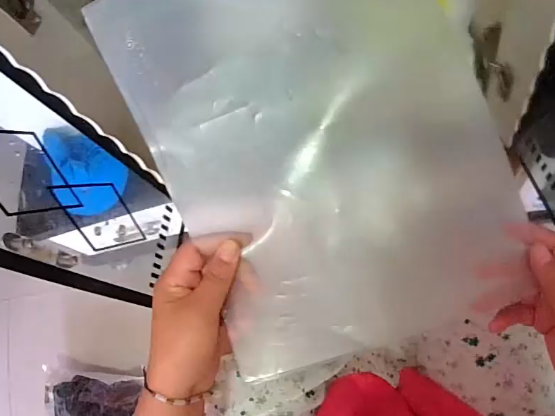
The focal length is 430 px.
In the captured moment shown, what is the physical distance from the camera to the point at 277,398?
14.64 inches

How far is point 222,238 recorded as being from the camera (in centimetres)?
30.8

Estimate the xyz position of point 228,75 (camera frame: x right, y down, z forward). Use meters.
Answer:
(-0.034, -0.090, 0.283)

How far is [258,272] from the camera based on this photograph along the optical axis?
0.311 m

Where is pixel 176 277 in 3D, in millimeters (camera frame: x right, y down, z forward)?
(-74, 49, 307)

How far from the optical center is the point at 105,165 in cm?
62.9

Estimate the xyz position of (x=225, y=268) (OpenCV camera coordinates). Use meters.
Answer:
(-0.038, 0.042, 0.307)

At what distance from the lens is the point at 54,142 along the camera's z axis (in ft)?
2.002

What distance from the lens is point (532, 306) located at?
267 mm

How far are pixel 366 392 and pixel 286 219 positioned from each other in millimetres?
238

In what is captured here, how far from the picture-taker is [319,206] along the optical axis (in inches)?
11.66

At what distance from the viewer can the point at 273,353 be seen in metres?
0.294

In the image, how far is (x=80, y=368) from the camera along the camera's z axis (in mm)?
917
